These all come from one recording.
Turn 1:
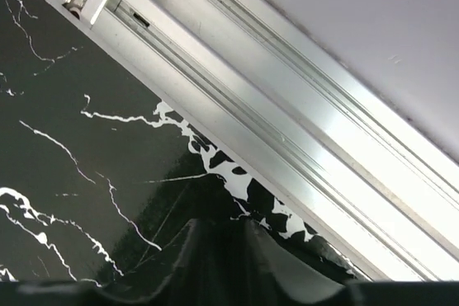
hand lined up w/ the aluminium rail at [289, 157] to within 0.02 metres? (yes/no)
no
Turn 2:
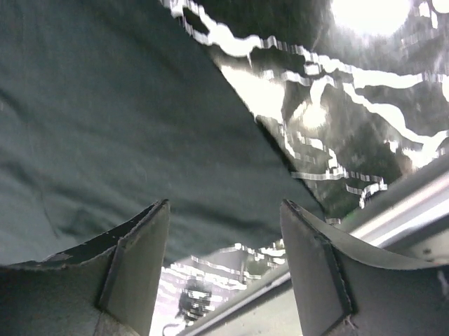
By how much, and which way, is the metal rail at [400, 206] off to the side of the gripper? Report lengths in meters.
right 0.125 metres
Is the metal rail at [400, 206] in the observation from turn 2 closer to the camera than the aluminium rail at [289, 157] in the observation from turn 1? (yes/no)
no
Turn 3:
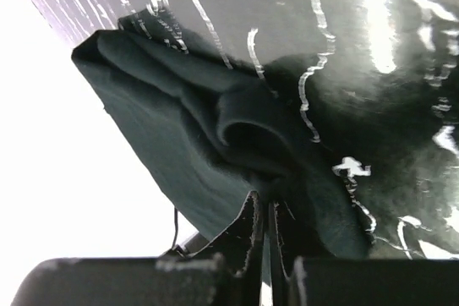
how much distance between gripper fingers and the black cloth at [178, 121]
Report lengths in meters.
roughly 0.068 metres
